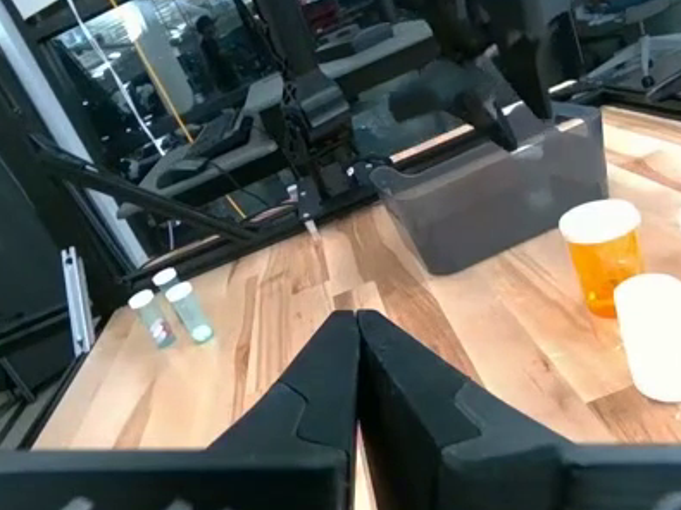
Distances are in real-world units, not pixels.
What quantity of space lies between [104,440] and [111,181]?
355 mm

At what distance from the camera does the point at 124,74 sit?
337.3 centimetres

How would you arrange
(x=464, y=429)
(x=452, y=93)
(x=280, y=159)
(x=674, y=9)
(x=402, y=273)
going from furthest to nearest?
1. (x=674, y=9)
2. (x=280, y=159)
3. (x=402, y=273)
4. (x=452, y=93)
5. (x=464, y=429)

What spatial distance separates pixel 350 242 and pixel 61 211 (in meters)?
0.384

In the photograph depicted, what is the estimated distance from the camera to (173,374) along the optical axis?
531 mm

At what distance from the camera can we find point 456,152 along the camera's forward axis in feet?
2.505

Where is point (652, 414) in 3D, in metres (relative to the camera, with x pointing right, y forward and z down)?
(0.159, 0.296, 0.081)

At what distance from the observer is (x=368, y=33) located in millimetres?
1155

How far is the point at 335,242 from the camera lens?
672 millimetres

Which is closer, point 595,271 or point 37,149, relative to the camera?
point 595,271

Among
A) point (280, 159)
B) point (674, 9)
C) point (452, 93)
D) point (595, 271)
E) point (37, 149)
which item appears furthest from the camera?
point (674, 9)

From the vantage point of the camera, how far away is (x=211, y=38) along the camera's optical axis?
331.6 cm

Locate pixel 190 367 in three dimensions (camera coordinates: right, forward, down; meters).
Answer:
(-0.145, 0.533, 0.108)

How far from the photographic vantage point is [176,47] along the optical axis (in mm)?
3324

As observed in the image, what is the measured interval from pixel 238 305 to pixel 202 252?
8.07 inches

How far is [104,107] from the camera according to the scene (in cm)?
344.4

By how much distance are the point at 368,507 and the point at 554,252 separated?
263mm

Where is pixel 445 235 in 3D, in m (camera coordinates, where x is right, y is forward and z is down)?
(0.089, 0.480, -0.017)

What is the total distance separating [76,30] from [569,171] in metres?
3.589

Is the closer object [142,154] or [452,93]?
[452,93]

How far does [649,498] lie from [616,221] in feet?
1.147

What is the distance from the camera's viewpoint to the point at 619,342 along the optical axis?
34.8 cm

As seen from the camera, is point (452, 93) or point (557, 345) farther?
point (452, 93)
